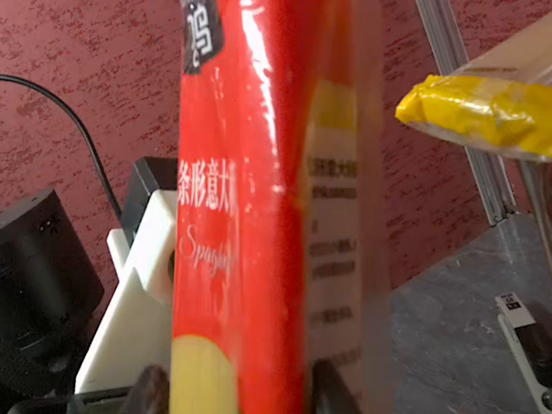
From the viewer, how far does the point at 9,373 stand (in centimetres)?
24.5

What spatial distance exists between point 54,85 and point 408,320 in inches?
22.12

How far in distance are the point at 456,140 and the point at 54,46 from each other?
0.563 metres

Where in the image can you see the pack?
[251, 138]

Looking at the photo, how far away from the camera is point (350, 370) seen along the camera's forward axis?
0.087 m

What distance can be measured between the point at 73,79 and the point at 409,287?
0.560 metres

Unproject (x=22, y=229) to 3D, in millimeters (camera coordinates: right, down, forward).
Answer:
(-119, 9, 228)

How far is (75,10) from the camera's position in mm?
615

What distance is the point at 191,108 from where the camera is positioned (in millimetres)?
87

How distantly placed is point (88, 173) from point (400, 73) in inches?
19.72

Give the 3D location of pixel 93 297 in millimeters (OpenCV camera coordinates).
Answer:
(-92, 41, 254)

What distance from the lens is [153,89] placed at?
673 millimetres

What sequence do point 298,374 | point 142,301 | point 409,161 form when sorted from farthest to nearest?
point 409,161 → point 142,301 → point 298,374

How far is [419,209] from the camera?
0.863 m

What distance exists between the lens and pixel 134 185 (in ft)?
0.590

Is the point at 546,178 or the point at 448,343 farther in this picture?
the point at 448,343

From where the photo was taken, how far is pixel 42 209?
23.5 cm

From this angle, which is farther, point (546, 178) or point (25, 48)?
point (25, 48)
